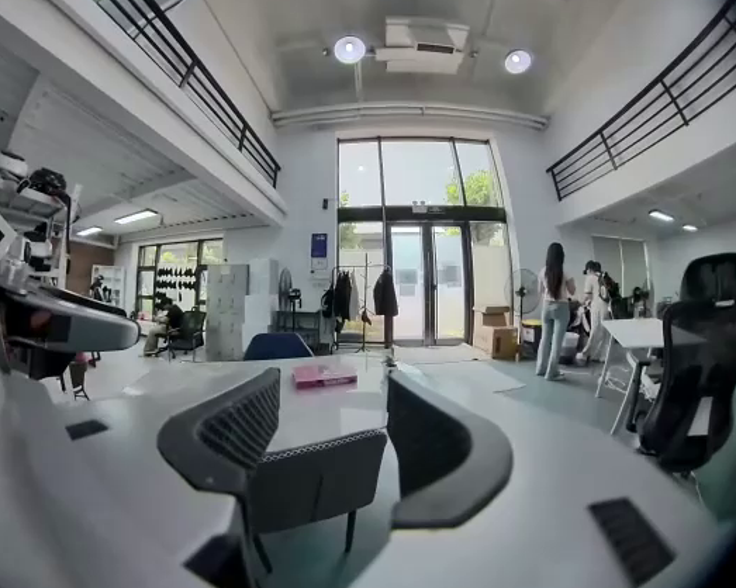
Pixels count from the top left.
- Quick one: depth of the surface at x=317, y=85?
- 342.2 cm
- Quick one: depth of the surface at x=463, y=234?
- 420.2 cm
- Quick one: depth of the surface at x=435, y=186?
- 416.9 cm
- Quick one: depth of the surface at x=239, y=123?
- 235.8 cm
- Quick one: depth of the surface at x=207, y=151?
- 152.6 cm
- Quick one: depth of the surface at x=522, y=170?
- 382.7 cm
